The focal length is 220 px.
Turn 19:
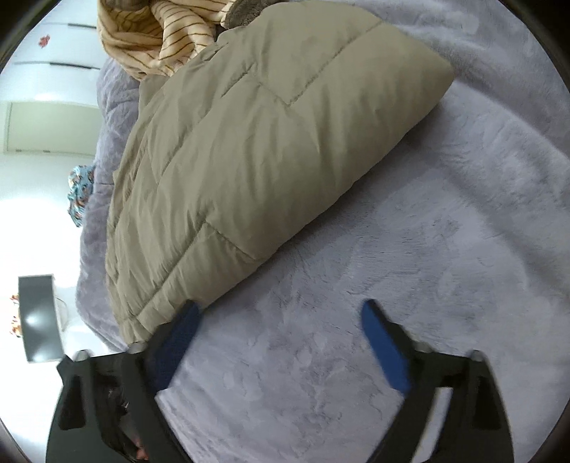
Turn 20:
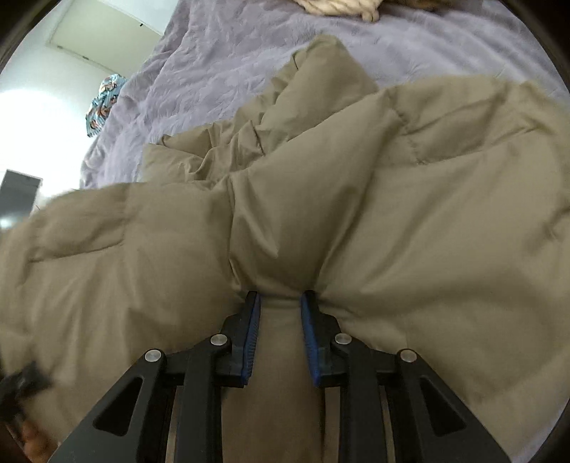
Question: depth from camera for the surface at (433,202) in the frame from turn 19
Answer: 4.8 inches

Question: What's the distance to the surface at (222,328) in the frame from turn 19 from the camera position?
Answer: 8.0 inches

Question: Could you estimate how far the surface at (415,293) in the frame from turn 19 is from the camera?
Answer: 5.1 inches

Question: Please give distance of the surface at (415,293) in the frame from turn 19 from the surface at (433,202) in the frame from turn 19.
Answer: 2.5 inches

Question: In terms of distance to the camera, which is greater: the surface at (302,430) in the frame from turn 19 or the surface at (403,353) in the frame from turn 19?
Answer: The surface at (302,430) in the frame from turn 19

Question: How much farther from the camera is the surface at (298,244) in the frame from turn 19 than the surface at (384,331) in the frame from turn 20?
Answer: 3.5 inches

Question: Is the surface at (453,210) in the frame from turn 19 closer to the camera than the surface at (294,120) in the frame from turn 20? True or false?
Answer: True

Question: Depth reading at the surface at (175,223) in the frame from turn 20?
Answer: 4.8 inches

